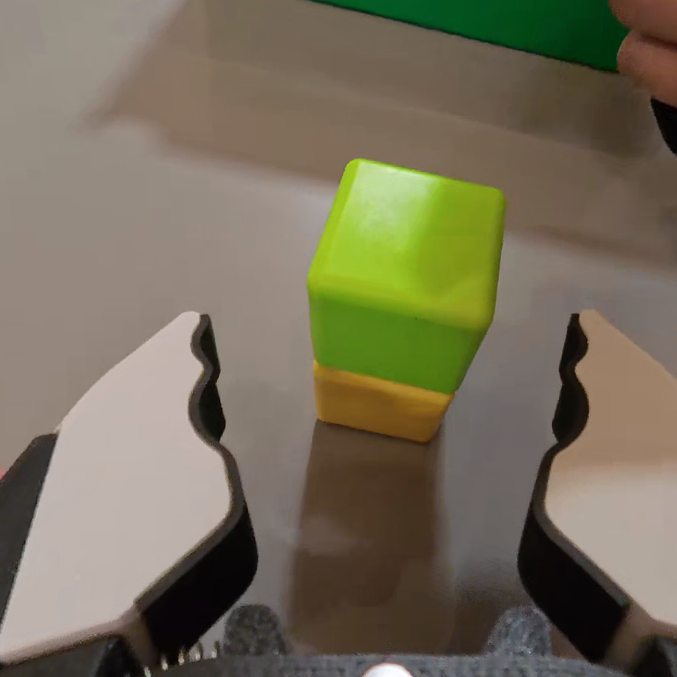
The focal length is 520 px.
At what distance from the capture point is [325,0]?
1.011 feet

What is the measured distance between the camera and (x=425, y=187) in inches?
4.92

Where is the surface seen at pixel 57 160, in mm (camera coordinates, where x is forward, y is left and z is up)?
(246, 121, 78)

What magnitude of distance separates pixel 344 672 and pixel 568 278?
0.20 meters

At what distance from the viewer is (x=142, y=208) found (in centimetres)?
23.3

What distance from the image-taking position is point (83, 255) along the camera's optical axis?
0.22m

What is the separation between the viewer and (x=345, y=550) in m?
0.16

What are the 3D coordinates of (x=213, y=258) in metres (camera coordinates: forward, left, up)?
(0.221, 0.049, 0.033)

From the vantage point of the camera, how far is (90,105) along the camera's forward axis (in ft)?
0.87

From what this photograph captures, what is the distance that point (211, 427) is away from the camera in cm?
10.8

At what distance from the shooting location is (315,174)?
0.802ft

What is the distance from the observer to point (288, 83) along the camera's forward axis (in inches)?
10.90

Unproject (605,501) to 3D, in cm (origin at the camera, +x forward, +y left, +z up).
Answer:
(7.0, -3.8, -2.3)
